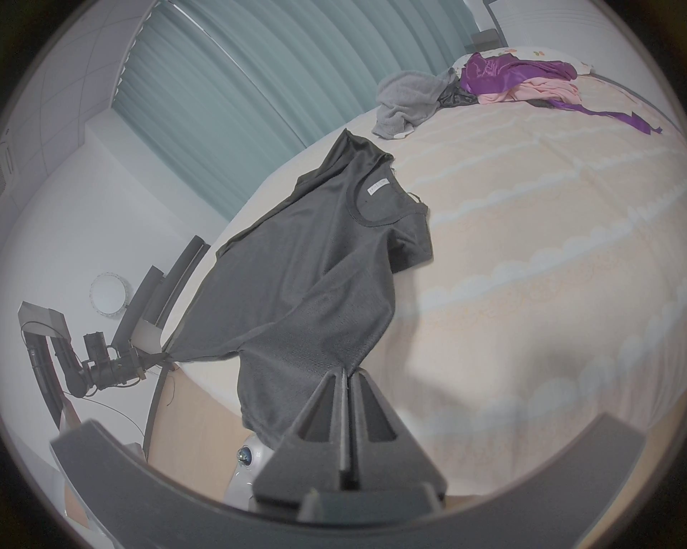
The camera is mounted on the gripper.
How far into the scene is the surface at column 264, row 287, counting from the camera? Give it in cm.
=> 25
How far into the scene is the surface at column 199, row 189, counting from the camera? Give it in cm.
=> 191
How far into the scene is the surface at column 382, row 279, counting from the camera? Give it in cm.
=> 13
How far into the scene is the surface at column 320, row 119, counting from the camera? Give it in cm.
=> 123
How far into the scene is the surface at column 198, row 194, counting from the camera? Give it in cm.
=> 197
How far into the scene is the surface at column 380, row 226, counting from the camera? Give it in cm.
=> 19
